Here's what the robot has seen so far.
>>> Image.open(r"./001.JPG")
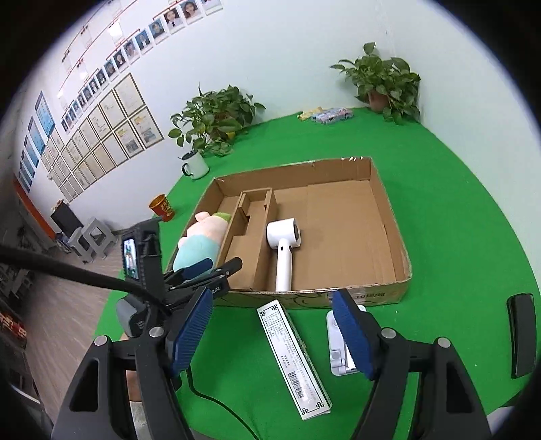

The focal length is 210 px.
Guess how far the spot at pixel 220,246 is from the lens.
Roughly 0.399 metres from the viewpoint.
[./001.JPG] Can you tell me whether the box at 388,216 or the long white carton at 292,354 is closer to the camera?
The long white carton is in front.
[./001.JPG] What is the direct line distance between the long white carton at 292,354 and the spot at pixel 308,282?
Around 0.149 metres.
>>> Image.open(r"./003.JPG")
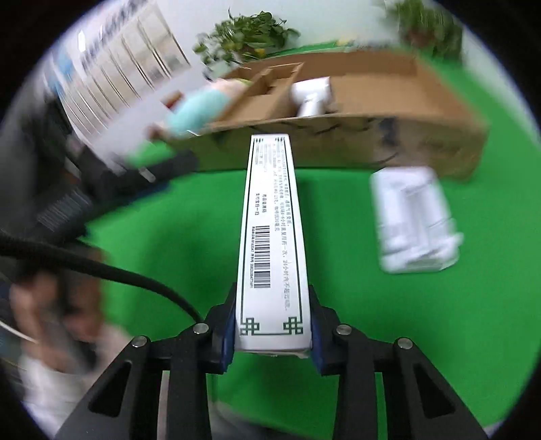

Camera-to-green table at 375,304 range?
Maybe 0.137 metres.
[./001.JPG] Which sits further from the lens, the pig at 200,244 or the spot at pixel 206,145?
I'd go with the spot at pixel 206,145.
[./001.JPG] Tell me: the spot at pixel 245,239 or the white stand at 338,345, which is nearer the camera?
It looks like the white stand at 338,345 is nearer.
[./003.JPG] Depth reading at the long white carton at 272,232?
Roughly 0.113 metres from the viewpoint.
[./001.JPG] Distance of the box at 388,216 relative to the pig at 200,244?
Close to 0.355 metres.
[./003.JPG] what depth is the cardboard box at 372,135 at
Somewhere near 0.155 metres.
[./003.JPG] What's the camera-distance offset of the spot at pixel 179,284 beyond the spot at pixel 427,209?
The gap is 0.066 metres.
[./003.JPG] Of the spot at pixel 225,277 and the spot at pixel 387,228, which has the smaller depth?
The spot at pixel 387,228 sits closer.
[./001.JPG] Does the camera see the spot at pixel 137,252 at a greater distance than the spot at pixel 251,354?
no
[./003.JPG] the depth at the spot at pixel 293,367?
Looks like 0.132 metres.
